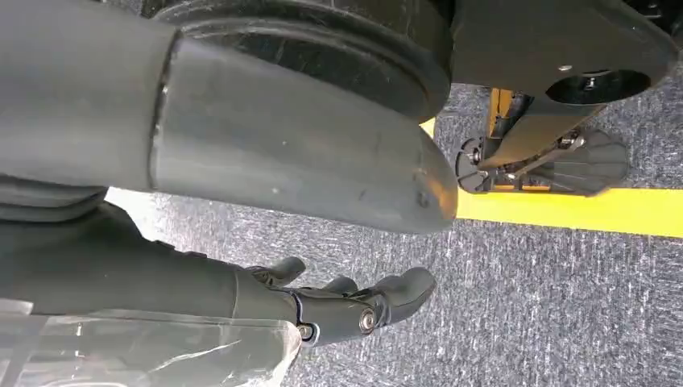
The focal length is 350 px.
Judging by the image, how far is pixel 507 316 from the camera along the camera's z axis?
1.790 ft

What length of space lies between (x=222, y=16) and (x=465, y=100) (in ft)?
2.008

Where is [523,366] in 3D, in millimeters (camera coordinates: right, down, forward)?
(274, 257, 521)

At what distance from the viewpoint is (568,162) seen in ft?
1.634

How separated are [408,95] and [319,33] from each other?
40 mm

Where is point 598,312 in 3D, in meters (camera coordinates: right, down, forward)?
(0.353, 0.160, 0.474)

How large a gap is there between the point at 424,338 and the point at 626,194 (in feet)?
1.269

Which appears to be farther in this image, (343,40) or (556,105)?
(556,105)

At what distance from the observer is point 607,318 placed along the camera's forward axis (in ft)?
1.530

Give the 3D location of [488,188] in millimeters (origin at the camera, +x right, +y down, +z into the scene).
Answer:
(246, -13, 583)

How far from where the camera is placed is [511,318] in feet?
1.778

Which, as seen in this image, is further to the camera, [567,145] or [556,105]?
[567,145]

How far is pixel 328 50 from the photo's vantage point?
0.099m

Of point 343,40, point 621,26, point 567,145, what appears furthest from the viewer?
point 567,145

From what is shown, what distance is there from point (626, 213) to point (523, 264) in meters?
0.151

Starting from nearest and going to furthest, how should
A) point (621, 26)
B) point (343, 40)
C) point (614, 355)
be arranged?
point (343, 40) < point (621, 26) < point (614, 355)

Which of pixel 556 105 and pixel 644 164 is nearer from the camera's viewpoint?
pixel 556 105

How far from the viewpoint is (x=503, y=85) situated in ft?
0.665

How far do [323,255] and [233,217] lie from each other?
0.374m

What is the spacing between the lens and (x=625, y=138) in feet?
1.571

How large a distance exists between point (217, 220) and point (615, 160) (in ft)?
3.267

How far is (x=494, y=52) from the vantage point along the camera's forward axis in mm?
165

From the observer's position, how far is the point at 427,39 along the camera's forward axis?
10.3 centimetres
